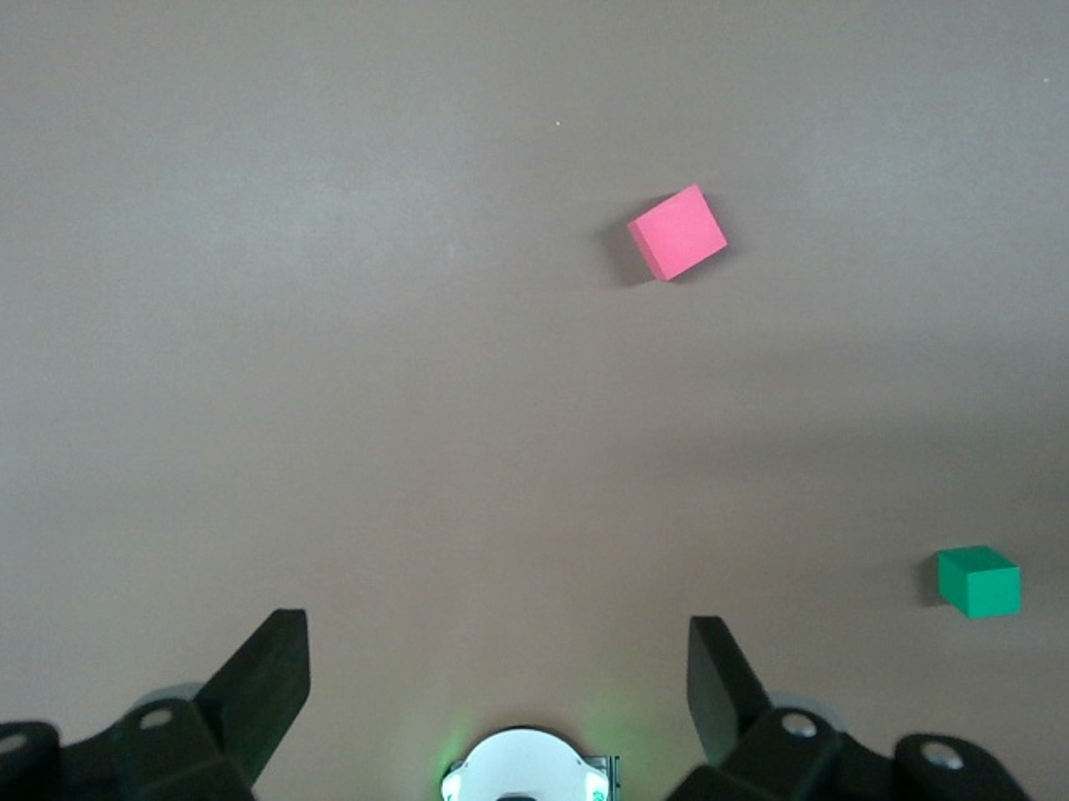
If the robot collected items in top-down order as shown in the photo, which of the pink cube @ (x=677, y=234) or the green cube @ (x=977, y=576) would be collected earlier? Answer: The pink cube
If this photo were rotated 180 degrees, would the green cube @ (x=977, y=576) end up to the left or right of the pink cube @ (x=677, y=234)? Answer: Left
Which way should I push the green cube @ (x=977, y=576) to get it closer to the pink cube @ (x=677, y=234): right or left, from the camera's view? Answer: Left
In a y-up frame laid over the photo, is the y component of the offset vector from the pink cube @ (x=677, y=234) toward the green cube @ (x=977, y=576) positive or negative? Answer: Negative
